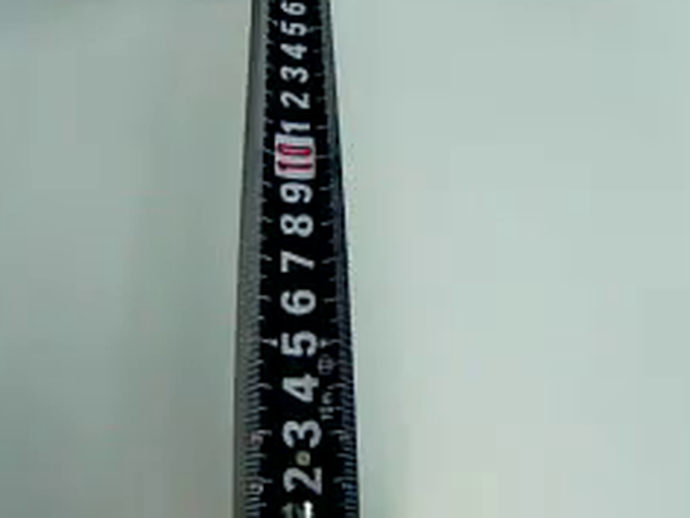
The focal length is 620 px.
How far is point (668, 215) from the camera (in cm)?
15.5
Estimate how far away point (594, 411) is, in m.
0.13
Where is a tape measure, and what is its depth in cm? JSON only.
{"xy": [299, 478], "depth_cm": 11.7}
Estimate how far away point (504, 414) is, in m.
0.14
